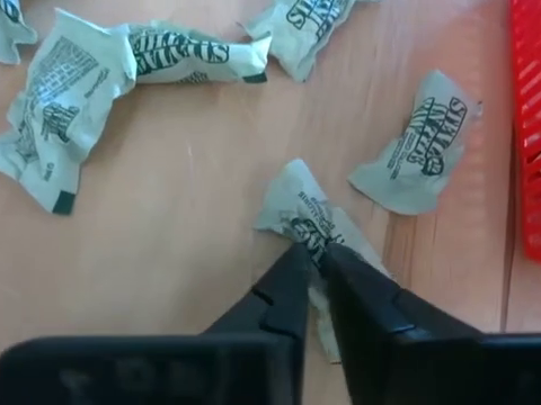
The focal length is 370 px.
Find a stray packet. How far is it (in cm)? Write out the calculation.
Location: (82, 69)
Edges: (20, 182), (111, 32)
Size in the image = √((111 - 20)² + (182 - 32)²) = 175 px
True size ≈ 4.9 cm
Depth = focal length · true size / size in the image = 370 · 4.9 / 175 = 10.4 cm
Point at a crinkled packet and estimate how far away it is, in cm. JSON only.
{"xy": [298, 214], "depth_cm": 10.7}
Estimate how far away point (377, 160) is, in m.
0.121
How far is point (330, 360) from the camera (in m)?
0.104
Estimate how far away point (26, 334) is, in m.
0.093
